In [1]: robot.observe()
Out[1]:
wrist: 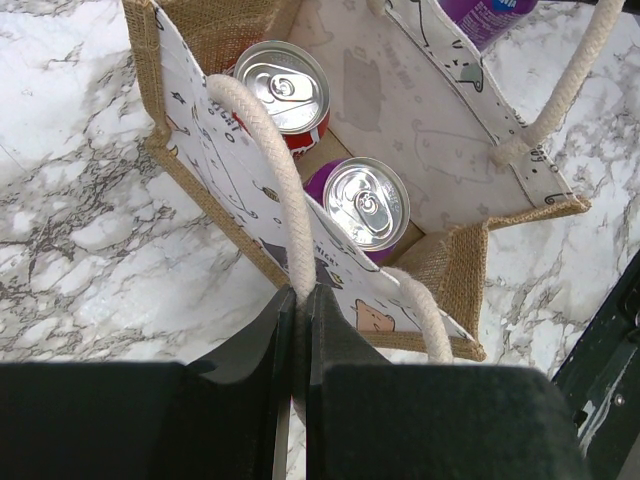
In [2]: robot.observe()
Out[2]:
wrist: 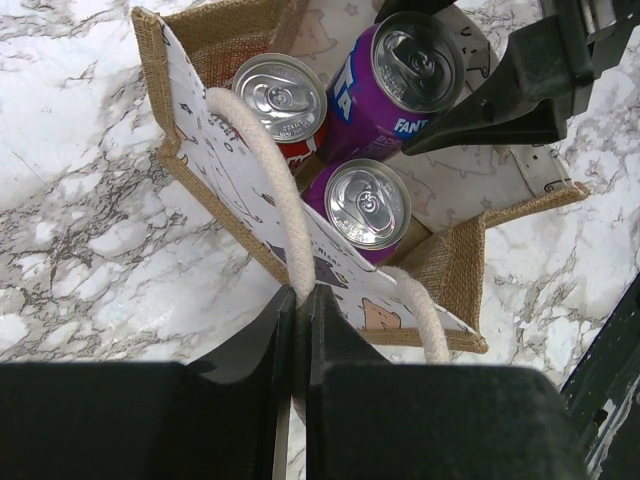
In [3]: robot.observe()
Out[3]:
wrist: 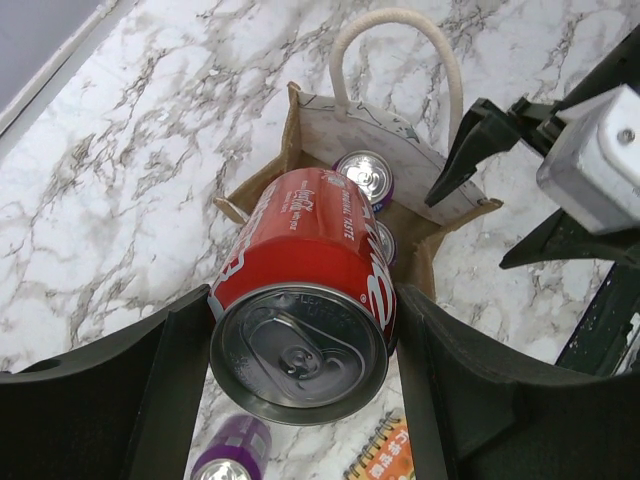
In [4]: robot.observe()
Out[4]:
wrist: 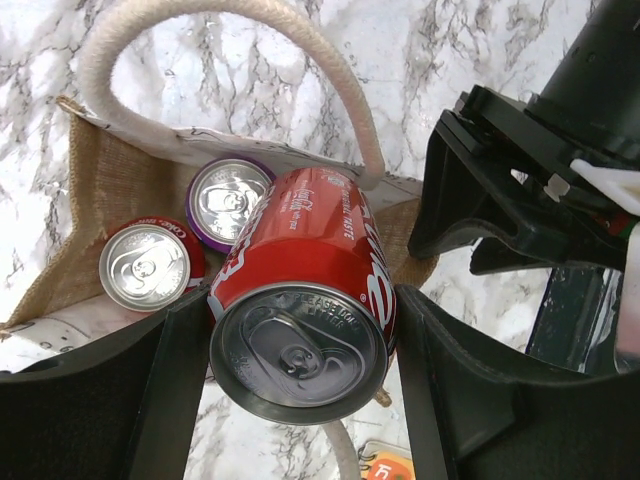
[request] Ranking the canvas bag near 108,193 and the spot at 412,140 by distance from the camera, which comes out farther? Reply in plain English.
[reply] Looks like the spot at 412,140.
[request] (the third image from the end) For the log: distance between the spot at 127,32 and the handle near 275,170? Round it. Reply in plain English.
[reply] It's about 10 in.
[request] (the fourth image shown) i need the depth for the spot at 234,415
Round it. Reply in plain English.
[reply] That's 14 in.
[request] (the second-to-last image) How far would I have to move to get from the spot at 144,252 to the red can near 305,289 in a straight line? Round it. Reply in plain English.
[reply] I get 17 in.
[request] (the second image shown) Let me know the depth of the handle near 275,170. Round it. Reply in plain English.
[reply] Approximately 6 in.
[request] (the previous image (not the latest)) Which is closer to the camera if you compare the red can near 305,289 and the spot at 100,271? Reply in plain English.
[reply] It's the red can near 305,289.
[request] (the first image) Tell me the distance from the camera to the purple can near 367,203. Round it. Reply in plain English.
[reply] I'd say 9 in.
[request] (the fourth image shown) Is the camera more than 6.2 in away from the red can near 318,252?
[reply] No.
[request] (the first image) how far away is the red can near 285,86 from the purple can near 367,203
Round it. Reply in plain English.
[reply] I'd say 3 in.
